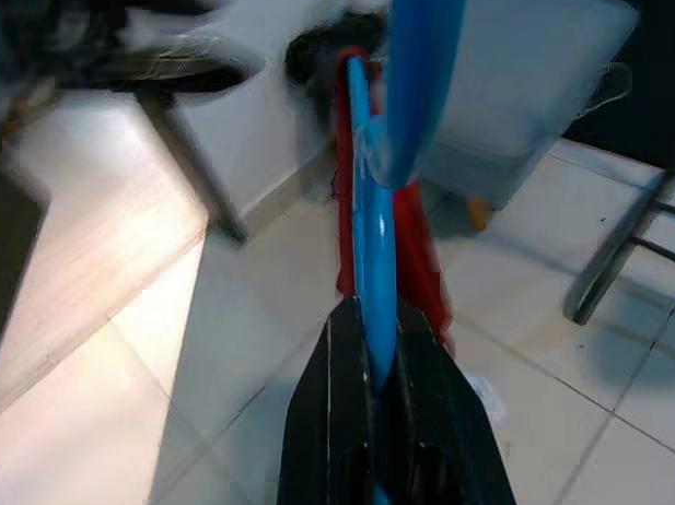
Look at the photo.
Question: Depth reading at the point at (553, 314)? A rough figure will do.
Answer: 92 centimetres.

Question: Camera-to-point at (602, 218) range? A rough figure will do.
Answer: 103 centimetres.

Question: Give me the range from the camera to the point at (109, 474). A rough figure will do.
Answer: 92 centimetres.

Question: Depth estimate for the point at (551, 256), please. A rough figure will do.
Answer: 100 centimetres.

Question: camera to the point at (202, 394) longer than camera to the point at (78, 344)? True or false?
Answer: False.

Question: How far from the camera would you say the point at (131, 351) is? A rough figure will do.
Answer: 108 centimetres.

